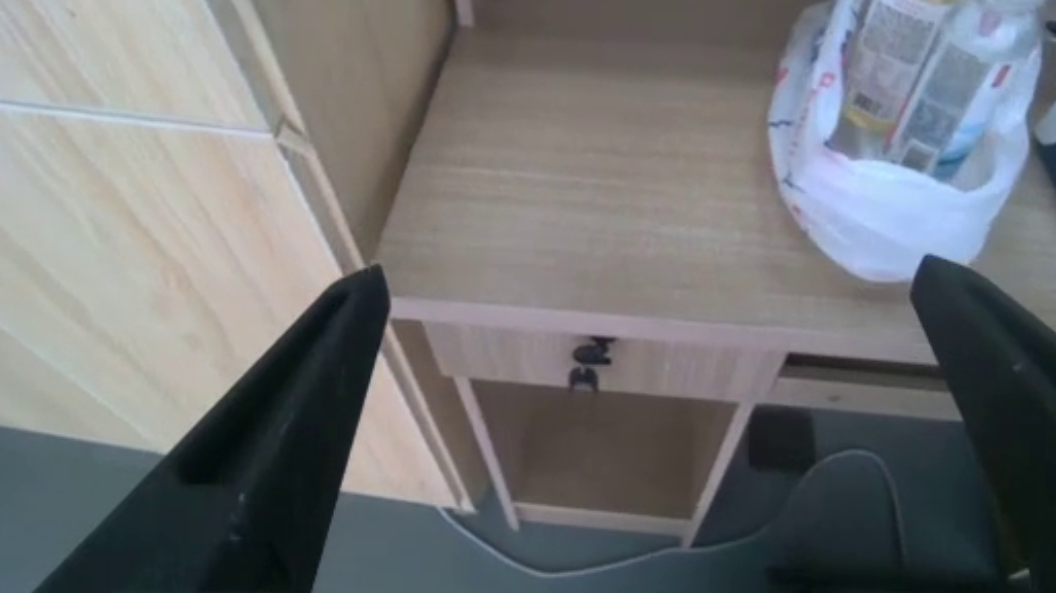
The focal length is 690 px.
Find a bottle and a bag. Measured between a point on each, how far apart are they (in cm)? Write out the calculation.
Bottle: pixel (989, 40), depth ≈ 41.5 cm
Bag: pixel (884, 217), depth ≈ 45.6 cm
Gap across the image ≈ 11.4 cm
Depth gap = 45.6 − 41.5 = 4.1 cm
Straight-line distance = √(gap across the image² + depth gap²) = √(11.4² + 4.1²) = 12.1 cm
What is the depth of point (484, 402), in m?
0.755
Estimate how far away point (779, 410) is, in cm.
122.9
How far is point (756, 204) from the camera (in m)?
0.551
